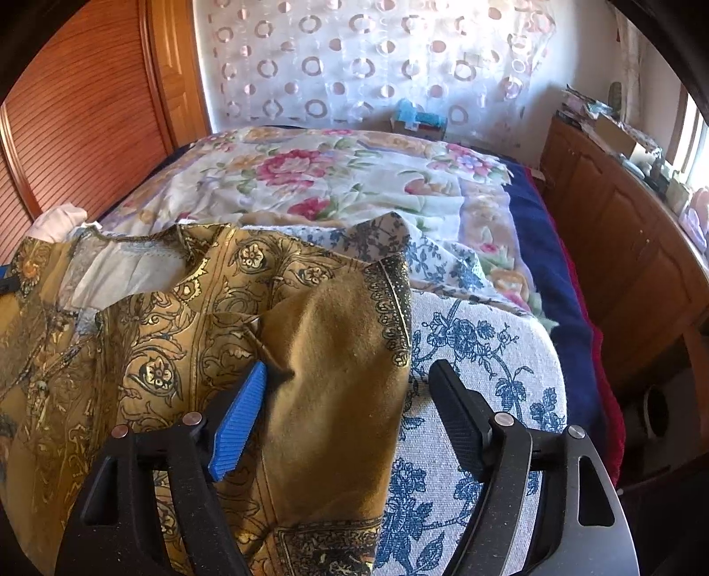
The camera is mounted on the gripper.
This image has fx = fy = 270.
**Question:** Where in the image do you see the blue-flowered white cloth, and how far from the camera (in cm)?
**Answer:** (479, 363), 12.0 cm

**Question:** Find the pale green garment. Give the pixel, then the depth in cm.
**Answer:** not in the image

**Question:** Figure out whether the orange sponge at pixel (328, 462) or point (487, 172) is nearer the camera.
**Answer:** can't see any orange sponge

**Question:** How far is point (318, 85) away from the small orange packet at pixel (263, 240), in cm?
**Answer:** not in this picture

